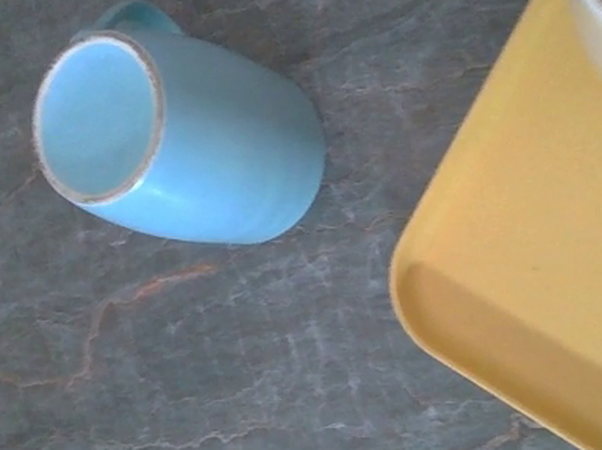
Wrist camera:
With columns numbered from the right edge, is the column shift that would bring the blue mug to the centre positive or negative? negative
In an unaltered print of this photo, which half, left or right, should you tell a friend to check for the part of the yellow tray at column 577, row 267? right
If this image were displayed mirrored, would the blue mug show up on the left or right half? right
